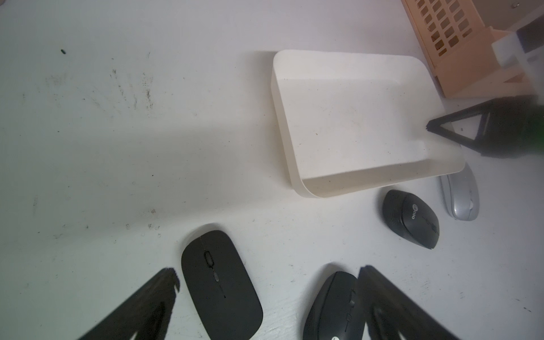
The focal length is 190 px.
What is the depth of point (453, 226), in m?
0.315
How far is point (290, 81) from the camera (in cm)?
30.4
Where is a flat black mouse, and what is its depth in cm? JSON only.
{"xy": [221, 285], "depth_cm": 19.5}
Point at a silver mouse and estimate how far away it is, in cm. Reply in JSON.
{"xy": [460, 195], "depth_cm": 30.9}
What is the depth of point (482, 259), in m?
0.313
